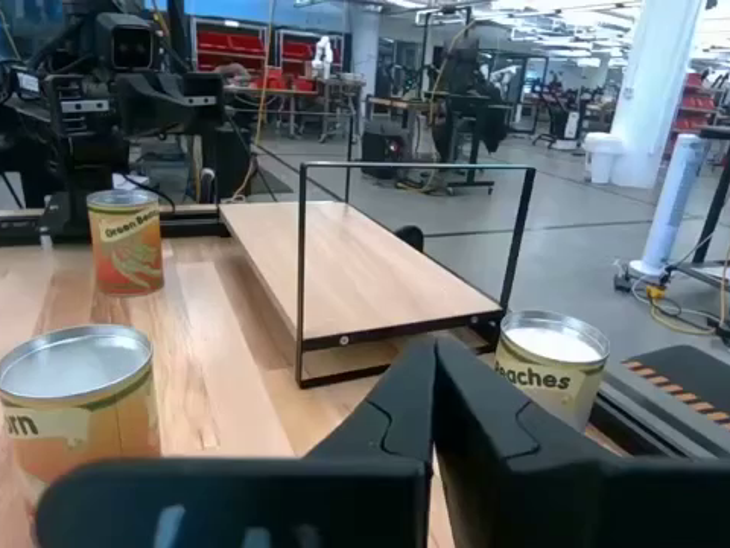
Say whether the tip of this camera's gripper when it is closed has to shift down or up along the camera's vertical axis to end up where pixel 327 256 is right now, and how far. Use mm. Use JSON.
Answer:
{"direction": "up", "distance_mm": 39}

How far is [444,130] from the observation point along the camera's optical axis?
4.600m

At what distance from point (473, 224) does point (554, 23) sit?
265.2cm

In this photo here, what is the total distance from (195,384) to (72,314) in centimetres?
17.9

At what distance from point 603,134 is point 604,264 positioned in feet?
6.616

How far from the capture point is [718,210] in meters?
2.887

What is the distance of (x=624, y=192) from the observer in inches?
194.25

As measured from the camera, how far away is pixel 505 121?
4566 mm

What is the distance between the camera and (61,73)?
501mm

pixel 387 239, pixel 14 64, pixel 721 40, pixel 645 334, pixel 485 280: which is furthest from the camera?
pixel 721 40

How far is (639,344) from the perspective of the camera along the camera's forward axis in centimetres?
225.3

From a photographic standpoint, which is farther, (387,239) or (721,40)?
(721,40)

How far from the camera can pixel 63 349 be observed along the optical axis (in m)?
0.257

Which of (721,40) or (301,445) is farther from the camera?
(721,40)

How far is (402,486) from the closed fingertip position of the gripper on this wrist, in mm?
74

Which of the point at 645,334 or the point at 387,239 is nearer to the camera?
the point at 387,239

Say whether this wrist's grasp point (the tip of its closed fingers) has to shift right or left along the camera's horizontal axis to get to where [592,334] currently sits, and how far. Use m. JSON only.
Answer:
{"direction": "right", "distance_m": 0.128}

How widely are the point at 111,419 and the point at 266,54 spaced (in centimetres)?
498.3

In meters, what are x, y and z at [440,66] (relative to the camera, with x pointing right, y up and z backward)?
(0.722, 1.977, -4.698)

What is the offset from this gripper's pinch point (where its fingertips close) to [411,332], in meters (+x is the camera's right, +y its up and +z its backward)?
(0.026, -0.031, -0.317)

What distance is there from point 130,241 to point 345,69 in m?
4.865

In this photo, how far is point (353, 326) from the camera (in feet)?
1.354

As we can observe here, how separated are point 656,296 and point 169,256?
2.914 metres

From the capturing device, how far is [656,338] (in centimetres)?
231.2

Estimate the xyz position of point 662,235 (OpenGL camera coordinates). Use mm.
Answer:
(1886, 246, -3050)

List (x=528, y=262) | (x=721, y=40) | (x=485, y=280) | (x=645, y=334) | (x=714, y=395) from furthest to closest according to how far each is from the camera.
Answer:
(x=721, y=40), (x=528, y=262), (x=485, y=280), (x=645, y=334), (x=714, y=395)

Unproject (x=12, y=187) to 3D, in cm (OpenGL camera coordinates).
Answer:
(-71.3, 17.4, -102.3)
